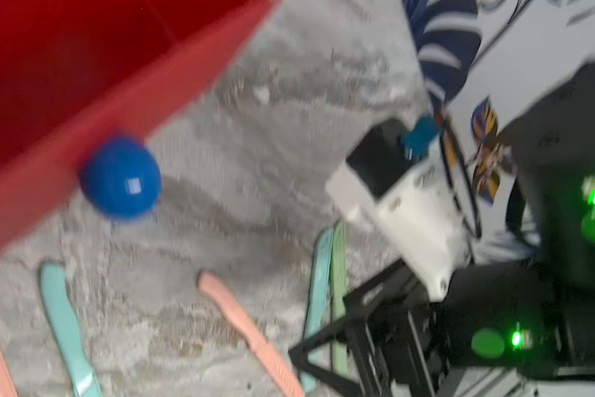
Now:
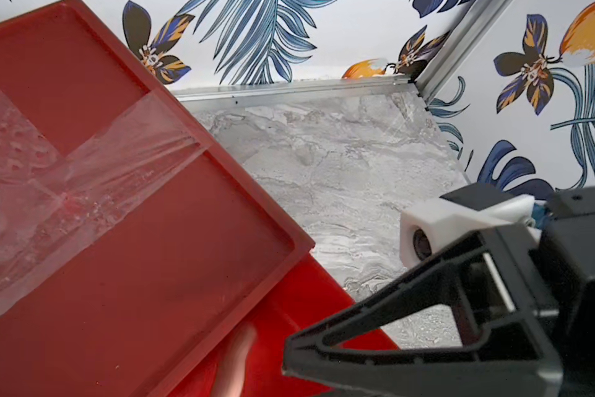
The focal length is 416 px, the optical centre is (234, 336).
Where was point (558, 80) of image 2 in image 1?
out of view
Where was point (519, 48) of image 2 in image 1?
out of view
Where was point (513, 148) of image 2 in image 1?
out of view
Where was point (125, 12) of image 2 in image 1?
out of view
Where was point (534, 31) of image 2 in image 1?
out of view
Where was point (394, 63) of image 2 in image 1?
out of view
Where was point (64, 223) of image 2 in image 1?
out of view
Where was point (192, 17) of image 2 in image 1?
out of view
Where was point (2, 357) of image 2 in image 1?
out of view
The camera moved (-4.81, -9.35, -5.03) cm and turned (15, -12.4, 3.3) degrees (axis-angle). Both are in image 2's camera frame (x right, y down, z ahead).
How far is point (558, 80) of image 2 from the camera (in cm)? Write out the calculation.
Same point in image 1: out of view, so can't triangulate
Estimated depth ≈ 58.2 cm
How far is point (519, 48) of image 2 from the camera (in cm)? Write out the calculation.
Same point in image 1: out of view, so can't triangulate
Estimated depth ≈ 61.3 cm
